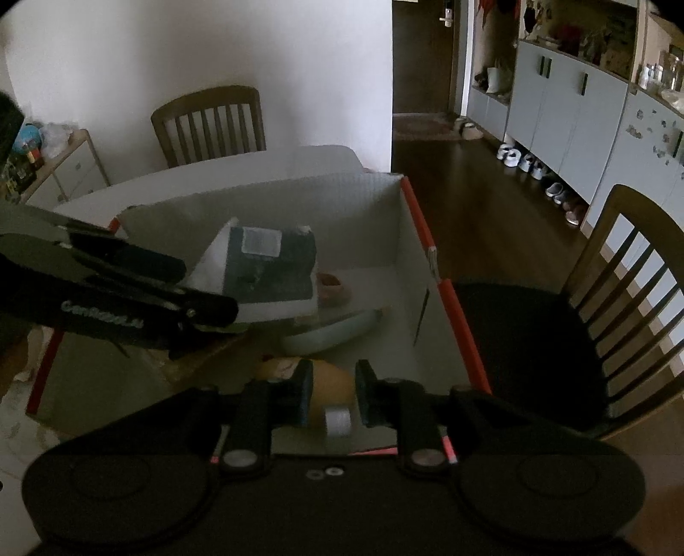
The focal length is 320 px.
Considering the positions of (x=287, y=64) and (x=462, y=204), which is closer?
(x=287, y=64)

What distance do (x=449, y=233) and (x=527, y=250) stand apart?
1.406 ft

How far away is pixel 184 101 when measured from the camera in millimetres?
914

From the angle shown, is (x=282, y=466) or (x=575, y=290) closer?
(x=282, y=466)

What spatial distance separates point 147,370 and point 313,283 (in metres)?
0.174

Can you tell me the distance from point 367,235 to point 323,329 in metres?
0.106

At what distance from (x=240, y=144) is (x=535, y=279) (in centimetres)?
139.4

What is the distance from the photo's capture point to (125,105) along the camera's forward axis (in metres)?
0.883

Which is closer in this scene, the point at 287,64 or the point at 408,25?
the point at 287,64

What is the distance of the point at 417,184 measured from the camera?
179.1 centimetres

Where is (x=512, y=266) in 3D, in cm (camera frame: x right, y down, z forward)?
(83.2, -12.3, 133.1)

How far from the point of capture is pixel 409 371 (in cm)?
24.4

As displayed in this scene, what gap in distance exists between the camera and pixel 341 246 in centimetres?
29.6

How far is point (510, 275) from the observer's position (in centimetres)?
129.5

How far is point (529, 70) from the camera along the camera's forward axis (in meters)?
1.416

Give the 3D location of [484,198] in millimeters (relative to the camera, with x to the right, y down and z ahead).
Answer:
(883, -558, 1687)

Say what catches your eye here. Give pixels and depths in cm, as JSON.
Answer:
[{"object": "pale tube", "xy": [338, 332], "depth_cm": 23.0}]

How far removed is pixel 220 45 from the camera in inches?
32.09
